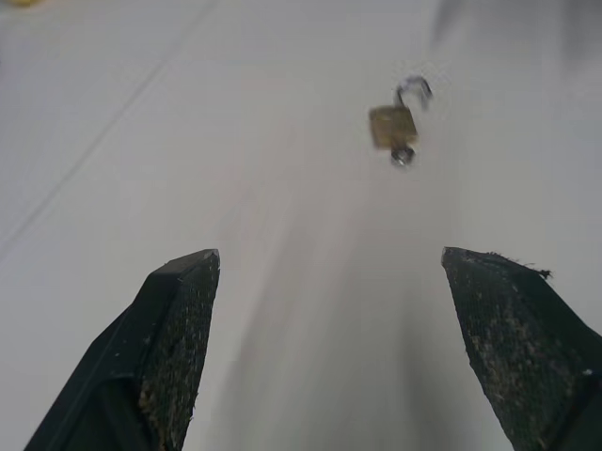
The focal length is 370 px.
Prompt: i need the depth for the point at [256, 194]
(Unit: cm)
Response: 20.8 cm.

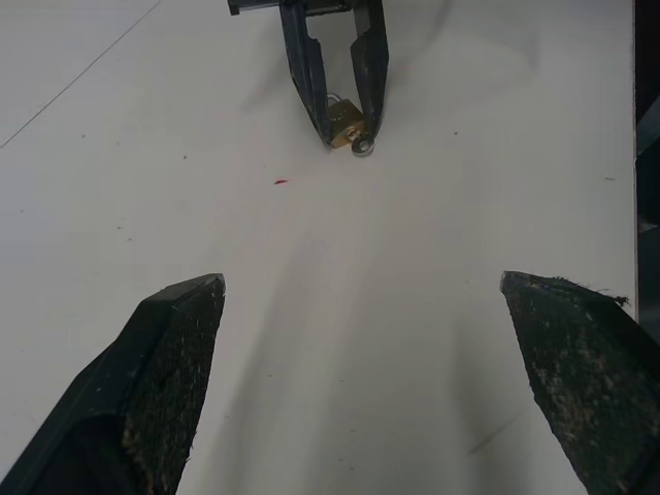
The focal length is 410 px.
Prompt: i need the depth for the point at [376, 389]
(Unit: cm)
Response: 14.5 cm.

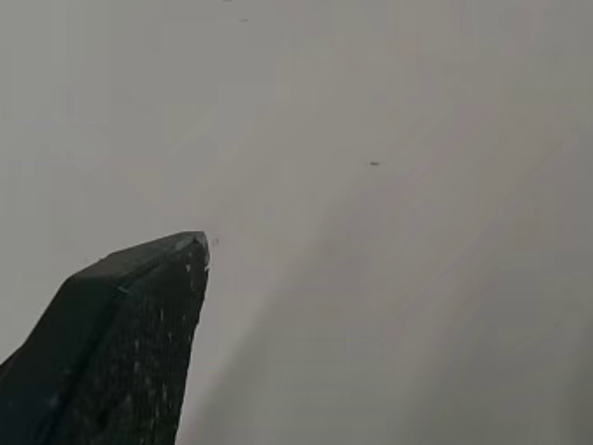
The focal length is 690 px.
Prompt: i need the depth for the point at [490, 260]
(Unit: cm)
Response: 15.1 cm.

